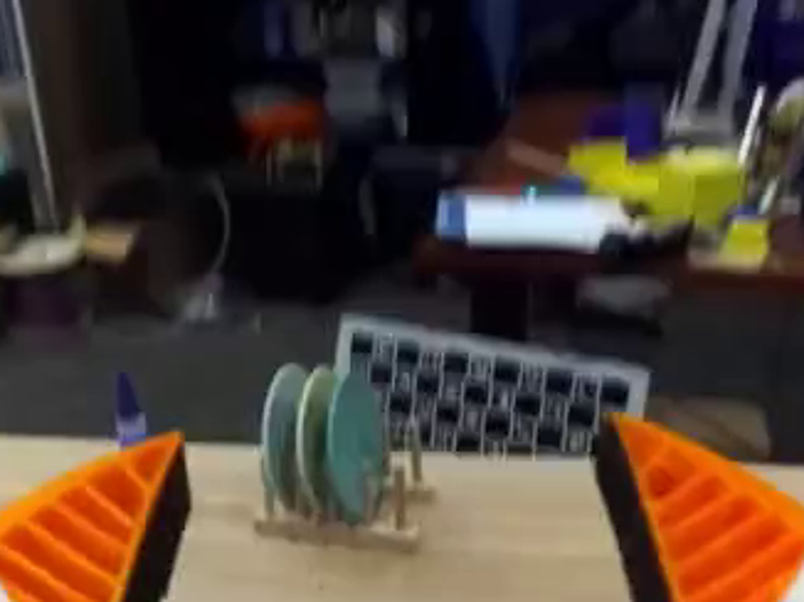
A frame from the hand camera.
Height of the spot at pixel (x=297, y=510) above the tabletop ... 2.7 cm
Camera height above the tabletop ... 41.9 cm
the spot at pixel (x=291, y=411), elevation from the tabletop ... 10.3 cm
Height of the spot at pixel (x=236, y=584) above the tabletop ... 0.0 cm
